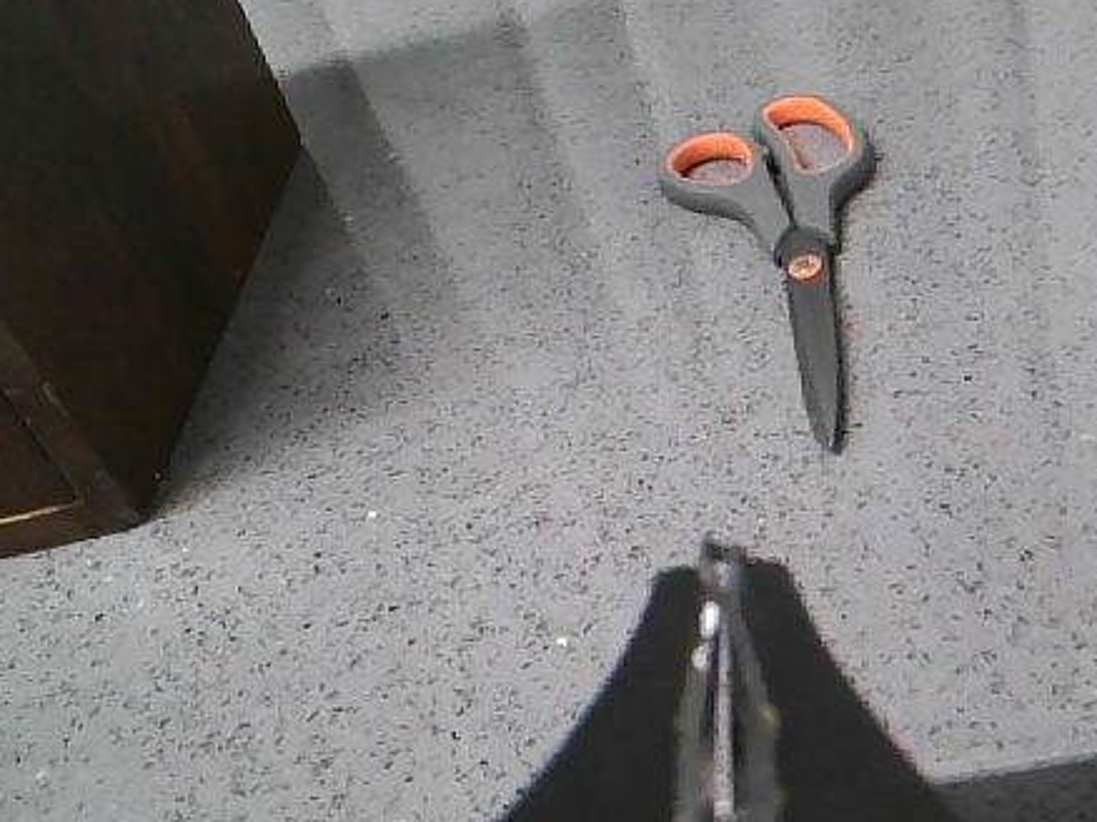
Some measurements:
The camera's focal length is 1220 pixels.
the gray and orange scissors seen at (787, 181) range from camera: 17.5 inches
